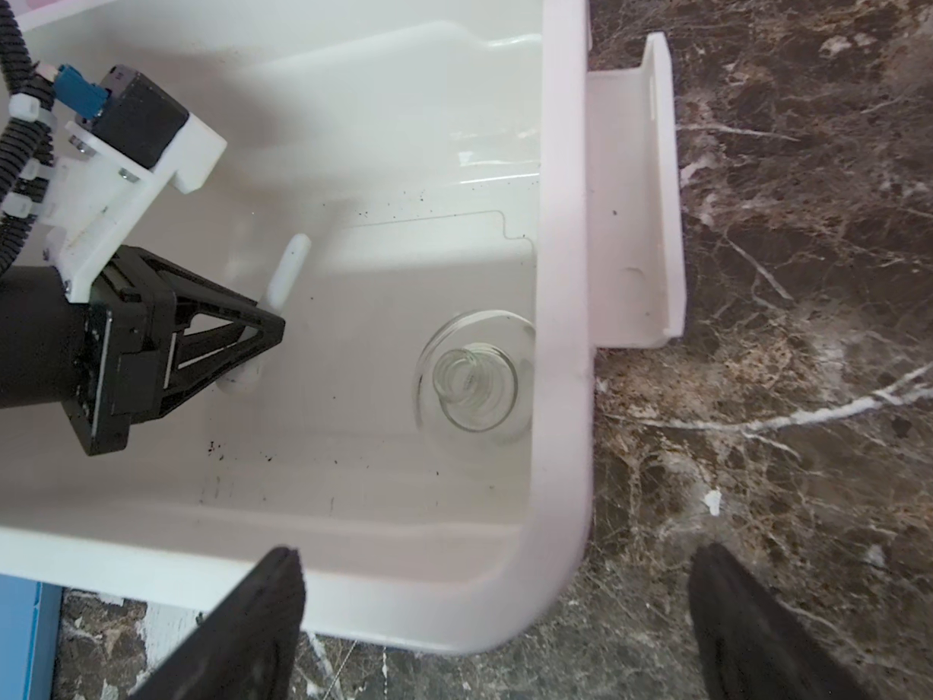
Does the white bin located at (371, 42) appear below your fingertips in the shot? no
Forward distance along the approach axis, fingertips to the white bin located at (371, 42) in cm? 21.1 centimetres
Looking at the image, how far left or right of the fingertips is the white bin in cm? 5.5 centimetres to the left
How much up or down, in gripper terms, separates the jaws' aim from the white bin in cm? 7.3 centimetres up
